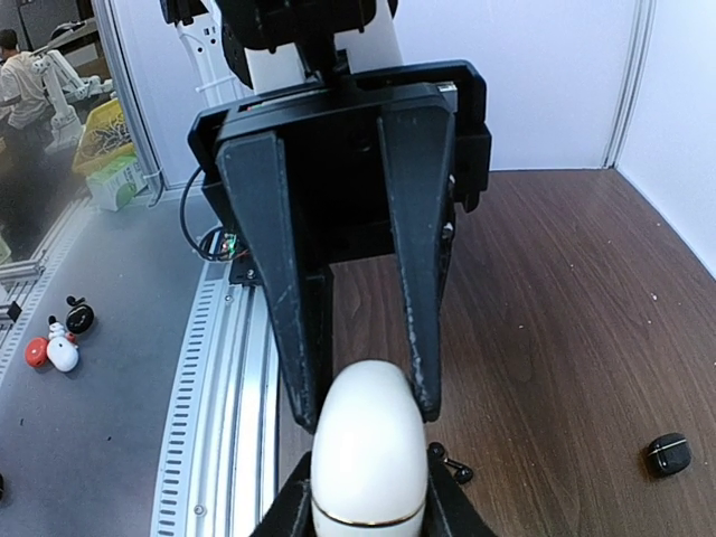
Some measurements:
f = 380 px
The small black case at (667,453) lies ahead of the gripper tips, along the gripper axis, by 4.2 inches.
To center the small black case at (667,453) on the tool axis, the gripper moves 12.1 inches to the right and 7.7 inches down.
